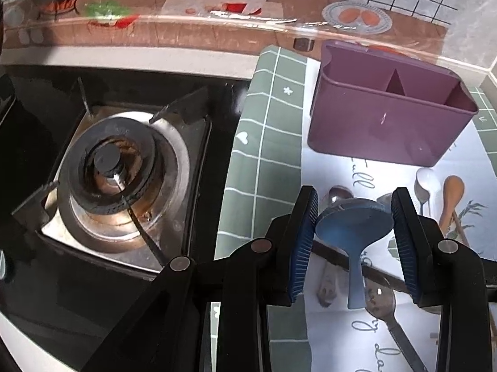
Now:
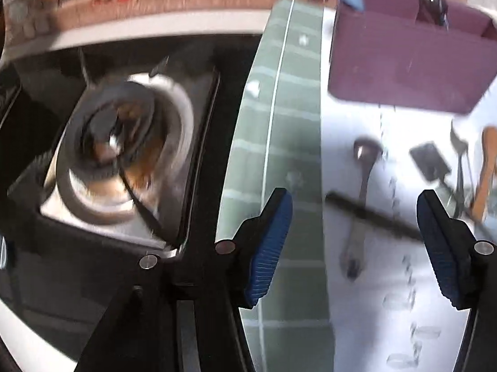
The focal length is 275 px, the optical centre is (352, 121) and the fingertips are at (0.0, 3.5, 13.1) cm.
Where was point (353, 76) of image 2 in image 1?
[331, 128]
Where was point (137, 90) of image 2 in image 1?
[138, 130]
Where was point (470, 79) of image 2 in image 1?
[435, 138]
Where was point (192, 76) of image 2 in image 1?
[187, 122]
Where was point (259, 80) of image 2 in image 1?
[247, 129]
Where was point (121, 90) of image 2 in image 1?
[122, 128]
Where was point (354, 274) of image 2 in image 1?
[327, 301]
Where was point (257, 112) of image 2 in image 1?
[246, 160]
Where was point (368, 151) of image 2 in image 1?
[341, 199]
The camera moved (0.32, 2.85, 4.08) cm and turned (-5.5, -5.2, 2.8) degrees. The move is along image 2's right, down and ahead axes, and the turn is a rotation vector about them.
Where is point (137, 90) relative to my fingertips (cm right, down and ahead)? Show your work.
Same point in image 1: (138, 130)
Lens distortion: large, but it mostly cancels out here
Corrected for the turn = (138, 130) rotated by (5.5, 5.2, -2.8) degrees = (176, 113)
Disparity in x = 176 - 137 = 39 px
Pixels from centre = 176 - 352 = -176 px
Depth = (focal length * move right - pixels from centre * move ahead) / disparity = (275 * 0.32 - (-176) * 4.08) / 39 = (88 - (-718.08)) / 39 = 806.08 / 39 = 20.7 cm
Right of the camera: about -21.0 cm
Down from the camera: about -3.0 cm
From the fingertips = (right, down, depth) - fingertips = (-21.0, -3.0, 20.7) - (0.0, 3.5, 13.1) = (-21.0, -6.5, 7.6) cm
If I closed now, would that point be between the fingertips? no
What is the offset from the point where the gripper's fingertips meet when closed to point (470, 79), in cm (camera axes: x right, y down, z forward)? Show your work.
Same point in image 1: (435, 138)
Lens distortion: too large to triangulate
Depth by eye: about 27.1 cm
Right of the camera: about 12.5 cm
Down from the camera: about -4.5 cm
From the fingertips = (right, down, depth) - fingertips = (12.5, -4.5, 27.1) - (0.0, 3.5, 13.1) = (12.5, -8.0, 14.0) cm
If I closed now, would that point be between the fingertips? no
